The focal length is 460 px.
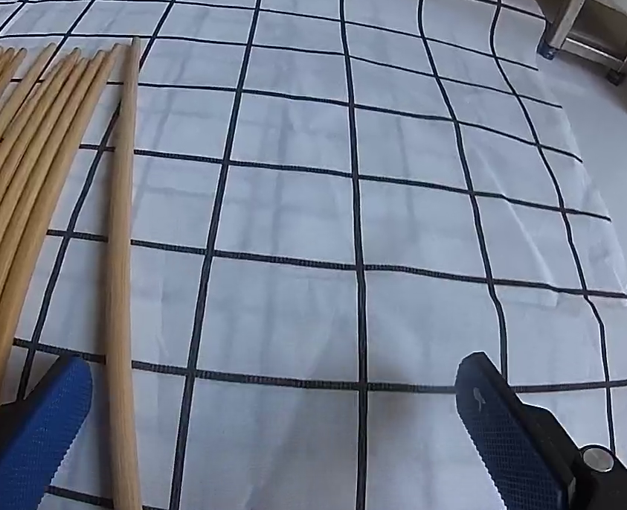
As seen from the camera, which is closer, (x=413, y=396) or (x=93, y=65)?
(x=413, y=396)

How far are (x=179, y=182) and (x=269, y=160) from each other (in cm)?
3.4

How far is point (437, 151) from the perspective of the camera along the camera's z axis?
180 mm

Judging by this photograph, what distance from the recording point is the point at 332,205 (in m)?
0.16

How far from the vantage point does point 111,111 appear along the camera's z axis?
0.16 m

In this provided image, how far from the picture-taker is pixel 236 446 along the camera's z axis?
0.11 meters

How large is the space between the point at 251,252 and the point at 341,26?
15.3 cm

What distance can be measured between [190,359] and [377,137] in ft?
0.37

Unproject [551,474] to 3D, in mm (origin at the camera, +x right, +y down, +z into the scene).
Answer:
(43, 38, 66)

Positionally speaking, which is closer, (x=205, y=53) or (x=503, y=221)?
(x=503, y=221)

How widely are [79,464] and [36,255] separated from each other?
0.215ft

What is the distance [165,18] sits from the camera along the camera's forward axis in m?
0.20

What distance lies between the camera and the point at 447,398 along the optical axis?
126mm

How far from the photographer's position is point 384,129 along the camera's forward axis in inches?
7.16

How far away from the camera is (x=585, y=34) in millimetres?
257

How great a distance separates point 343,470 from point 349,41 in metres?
0.20

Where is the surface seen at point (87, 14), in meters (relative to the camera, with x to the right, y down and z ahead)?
(-0.119, -0.129, 0.199)

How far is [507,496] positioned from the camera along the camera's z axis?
8.0cm

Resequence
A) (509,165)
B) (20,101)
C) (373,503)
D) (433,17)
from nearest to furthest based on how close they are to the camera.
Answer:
(373,503) < (20,101) < (509,165) < (433,17)

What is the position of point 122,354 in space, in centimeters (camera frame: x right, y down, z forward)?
(-5.1, 2.8, 11.5)

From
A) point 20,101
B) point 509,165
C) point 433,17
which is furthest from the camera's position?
point 433,17

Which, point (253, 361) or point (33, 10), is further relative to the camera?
point (33, 10)
